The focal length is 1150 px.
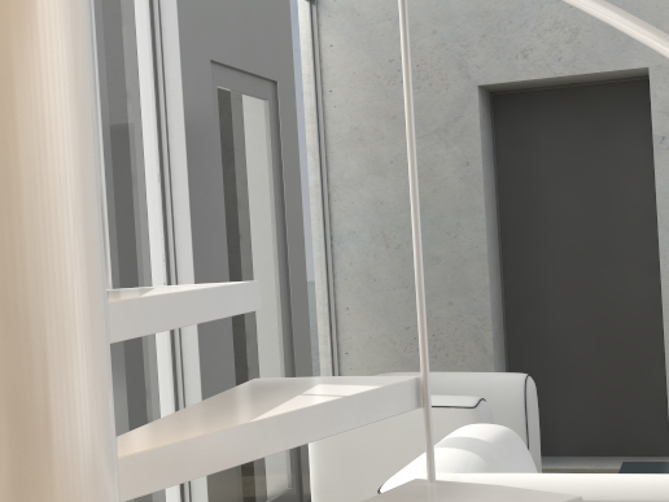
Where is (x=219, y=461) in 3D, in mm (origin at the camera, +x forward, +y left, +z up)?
(1670, 168, -307)

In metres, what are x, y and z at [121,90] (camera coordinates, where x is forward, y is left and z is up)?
(4.41, 0.82, 0.62)

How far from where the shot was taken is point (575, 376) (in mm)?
6521

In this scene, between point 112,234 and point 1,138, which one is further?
point 112,234

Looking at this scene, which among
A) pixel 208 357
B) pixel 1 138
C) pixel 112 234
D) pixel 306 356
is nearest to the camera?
pixel 1 138

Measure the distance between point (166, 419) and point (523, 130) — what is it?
5.04 metres

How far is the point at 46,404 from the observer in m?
1.28

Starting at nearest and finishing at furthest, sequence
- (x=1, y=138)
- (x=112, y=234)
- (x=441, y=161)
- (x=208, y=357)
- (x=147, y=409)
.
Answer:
(x=1, y=138) → (x=112, y=234) → (x=147, y=409) → (x=208, y=357) → (x=441, y=161)

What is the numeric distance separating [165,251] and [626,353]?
9.73 feet

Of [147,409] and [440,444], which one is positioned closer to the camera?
[440,444]

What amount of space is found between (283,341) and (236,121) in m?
1.12

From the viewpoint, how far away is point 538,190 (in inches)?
258

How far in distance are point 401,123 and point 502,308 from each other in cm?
121

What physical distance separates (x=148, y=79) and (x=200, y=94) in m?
0.27

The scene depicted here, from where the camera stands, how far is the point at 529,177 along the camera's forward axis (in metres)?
6.58

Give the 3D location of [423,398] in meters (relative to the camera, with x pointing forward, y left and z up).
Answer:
(2.19, -0.17, -0.28)

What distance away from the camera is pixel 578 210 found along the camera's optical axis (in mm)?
6498

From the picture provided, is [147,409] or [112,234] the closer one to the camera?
[112,234]

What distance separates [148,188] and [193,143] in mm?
299

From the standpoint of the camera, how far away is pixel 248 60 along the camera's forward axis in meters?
5.35

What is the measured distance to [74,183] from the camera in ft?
4.32

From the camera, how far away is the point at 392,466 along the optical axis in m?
4.12

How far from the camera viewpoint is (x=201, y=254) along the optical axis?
4738 mm
